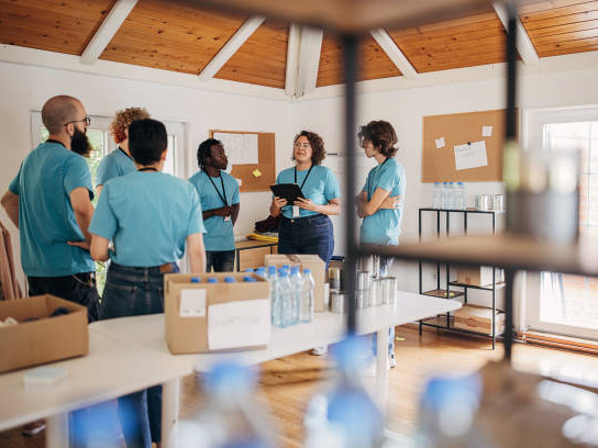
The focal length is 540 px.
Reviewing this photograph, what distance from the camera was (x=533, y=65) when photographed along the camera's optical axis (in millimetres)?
4392

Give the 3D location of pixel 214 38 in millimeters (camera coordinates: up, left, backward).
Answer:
(1605, 728, -4726)

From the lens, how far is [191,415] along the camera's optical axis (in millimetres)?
3092

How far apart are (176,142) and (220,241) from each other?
168 cm

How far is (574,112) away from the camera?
4.33 metres

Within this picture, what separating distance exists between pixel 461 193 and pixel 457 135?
53 cm

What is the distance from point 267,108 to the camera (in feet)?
19.2

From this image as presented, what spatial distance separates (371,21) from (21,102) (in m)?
3.74

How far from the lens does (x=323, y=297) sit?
8.34ft

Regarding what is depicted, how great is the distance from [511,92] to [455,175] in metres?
4.04

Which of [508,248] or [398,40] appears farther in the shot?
[398,40]

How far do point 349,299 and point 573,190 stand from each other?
18.3 inches

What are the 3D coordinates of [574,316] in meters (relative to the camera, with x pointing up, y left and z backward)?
(-0.77, -2.29, -4.46)

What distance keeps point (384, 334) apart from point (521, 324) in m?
2.51

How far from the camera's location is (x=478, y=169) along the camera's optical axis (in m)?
4.76

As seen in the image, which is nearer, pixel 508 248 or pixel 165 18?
pixel 508 248

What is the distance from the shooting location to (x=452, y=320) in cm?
488

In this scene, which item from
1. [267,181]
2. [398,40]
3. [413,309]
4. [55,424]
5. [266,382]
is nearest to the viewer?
[55,424]

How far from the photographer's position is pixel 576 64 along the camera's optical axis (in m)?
4.17

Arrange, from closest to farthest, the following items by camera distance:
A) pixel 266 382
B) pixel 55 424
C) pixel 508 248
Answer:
pixel 508 248, pixel 55 424, pixel 266 382

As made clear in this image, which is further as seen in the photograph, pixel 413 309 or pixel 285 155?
pixel 285 155

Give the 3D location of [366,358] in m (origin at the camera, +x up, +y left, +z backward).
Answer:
(-1.00, -0.50, -4.02)

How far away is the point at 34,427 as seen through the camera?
2985 mm
